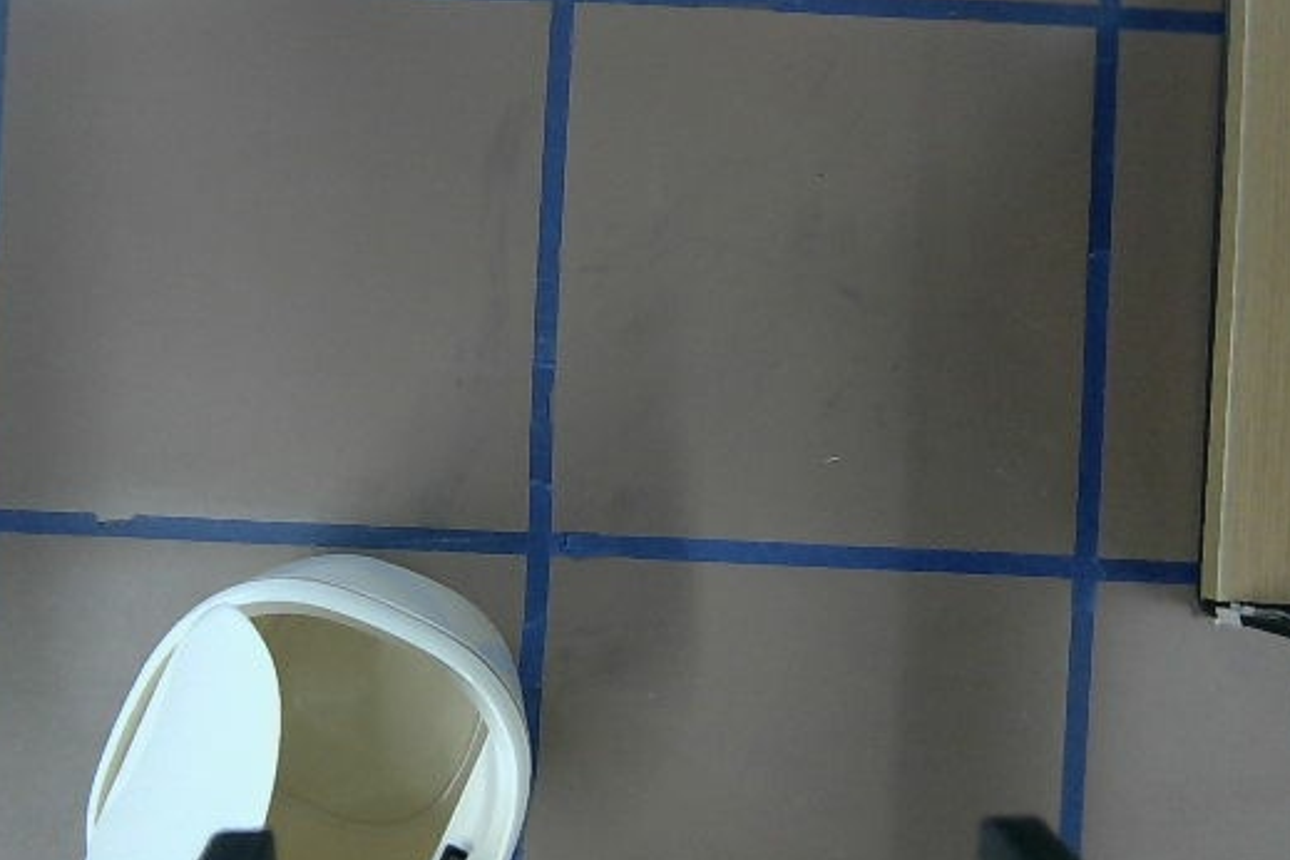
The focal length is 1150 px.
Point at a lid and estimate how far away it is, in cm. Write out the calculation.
Position in the image: (195, 779)
Opposite edges: (104, 781), (268, 813)
Size in the image = √((268 − 104)² + (813 − 781)²) = 167 px
Actual size ≈ 5.5 cm
Distance = focal length × actual size ÷ size in the image = 1150 × 5.5 ÷ 167 = 37.9 cm
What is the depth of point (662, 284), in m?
0.49
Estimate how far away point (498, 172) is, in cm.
49.1
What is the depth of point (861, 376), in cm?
49.5
